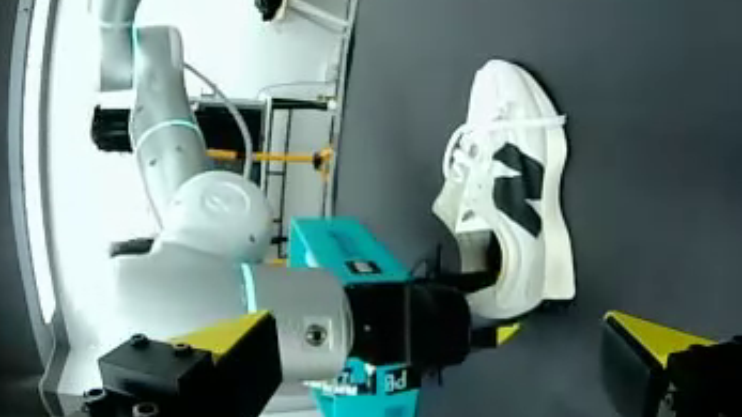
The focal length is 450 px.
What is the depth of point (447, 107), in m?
0.701
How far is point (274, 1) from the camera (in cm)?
270.9
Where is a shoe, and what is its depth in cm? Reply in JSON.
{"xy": [509, 150], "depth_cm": 46.6}
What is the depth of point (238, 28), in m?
3.039
